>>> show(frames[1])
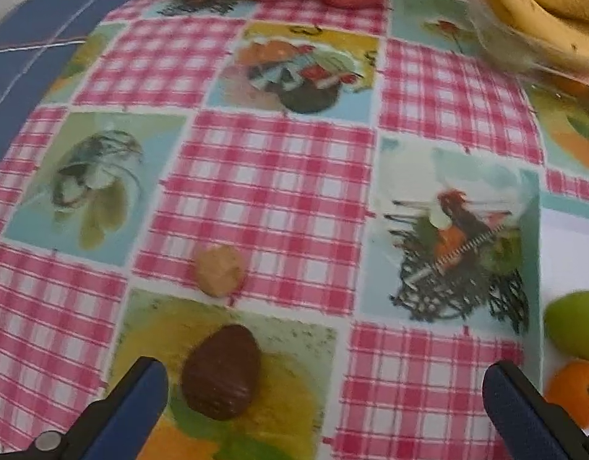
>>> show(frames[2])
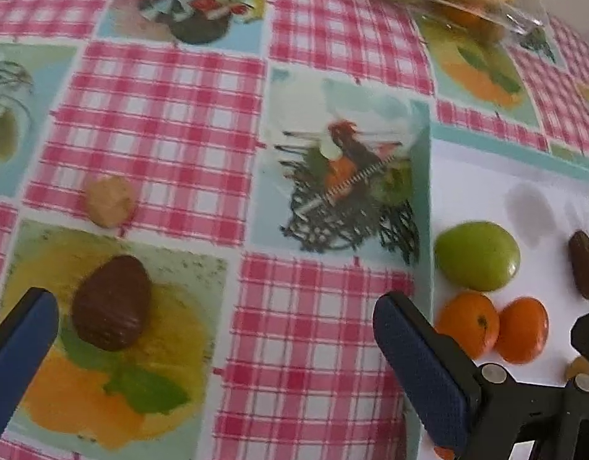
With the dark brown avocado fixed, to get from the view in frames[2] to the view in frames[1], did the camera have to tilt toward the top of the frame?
Yes.
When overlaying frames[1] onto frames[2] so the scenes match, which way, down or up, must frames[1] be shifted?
Up.
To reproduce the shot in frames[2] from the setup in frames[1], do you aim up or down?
Down.
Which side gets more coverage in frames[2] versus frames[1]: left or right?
Right.
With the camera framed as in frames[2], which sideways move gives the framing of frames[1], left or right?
Left.
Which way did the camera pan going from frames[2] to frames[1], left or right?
Left.
